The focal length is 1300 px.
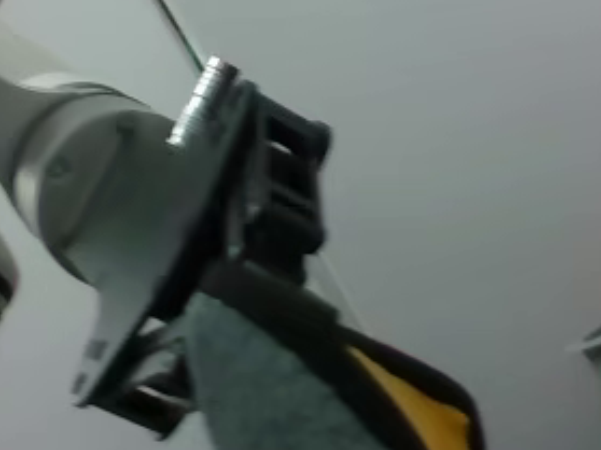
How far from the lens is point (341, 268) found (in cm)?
76.2

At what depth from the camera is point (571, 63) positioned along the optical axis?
779 millimetres

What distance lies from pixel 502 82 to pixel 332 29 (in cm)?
10.6

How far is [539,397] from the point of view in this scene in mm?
758

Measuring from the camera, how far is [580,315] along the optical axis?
0.763 m

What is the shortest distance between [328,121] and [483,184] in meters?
0.099

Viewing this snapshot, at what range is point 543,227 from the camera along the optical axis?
0.768 m

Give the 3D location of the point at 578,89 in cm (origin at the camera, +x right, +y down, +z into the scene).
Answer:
(16.6, -8.1, 77.8)

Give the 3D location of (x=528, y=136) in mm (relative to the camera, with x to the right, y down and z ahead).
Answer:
(135, -52, 773)

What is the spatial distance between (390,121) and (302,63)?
63 mm

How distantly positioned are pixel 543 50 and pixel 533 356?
182mm

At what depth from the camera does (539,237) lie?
76.7 cm

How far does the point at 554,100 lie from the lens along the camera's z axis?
0.776 m

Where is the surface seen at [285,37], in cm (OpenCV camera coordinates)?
(-0.9, -11.1, 76.9)

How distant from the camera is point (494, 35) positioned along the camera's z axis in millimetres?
777

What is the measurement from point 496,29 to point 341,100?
103 millimetres

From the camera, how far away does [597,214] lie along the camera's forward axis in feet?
2.527

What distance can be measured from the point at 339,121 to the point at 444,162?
6.7 cm
